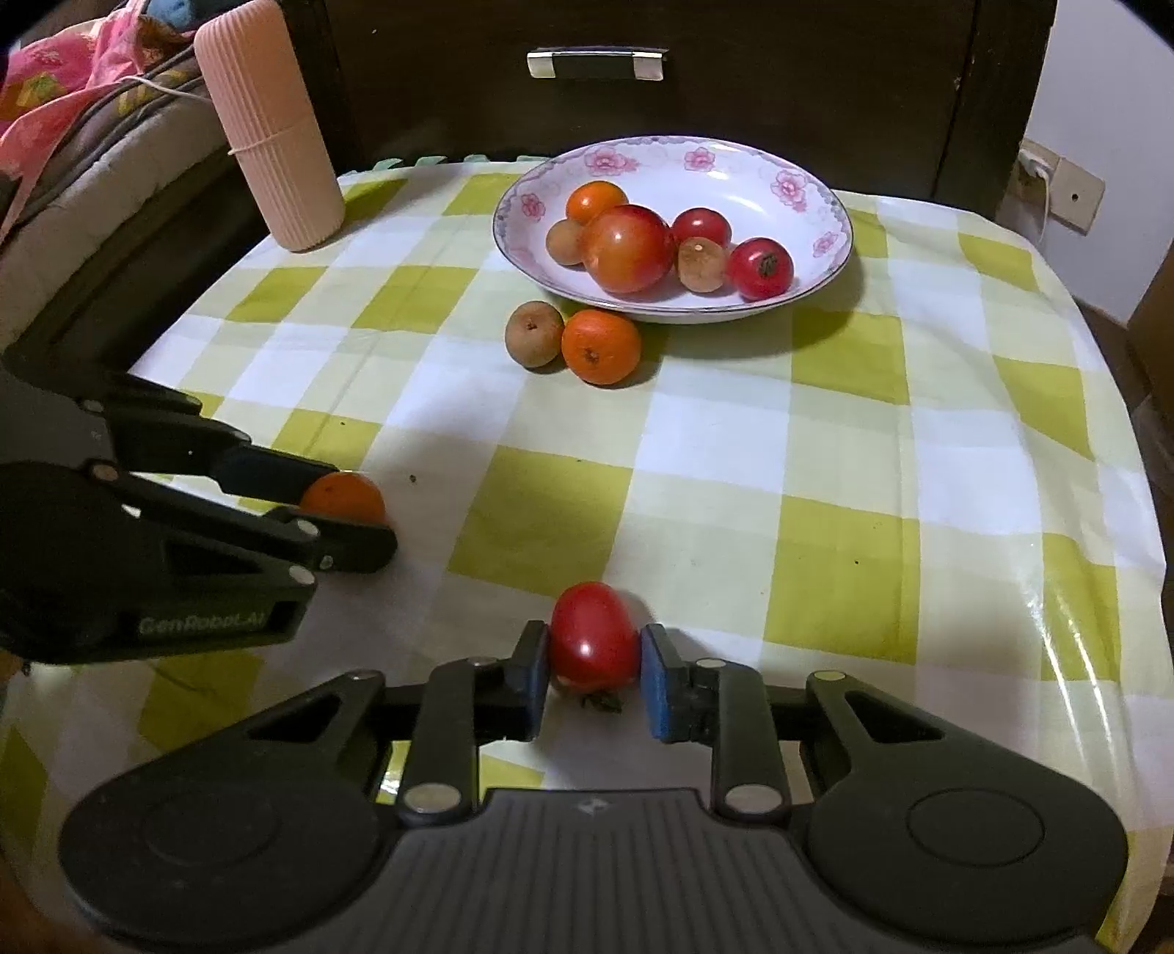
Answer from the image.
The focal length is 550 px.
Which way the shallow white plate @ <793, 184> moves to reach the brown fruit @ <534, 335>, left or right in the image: left.
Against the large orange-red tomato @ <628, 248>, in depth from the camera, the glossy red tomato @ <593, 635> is closer.
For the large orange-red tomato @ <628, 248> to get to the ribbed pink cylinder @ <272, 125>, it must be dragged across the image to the left.
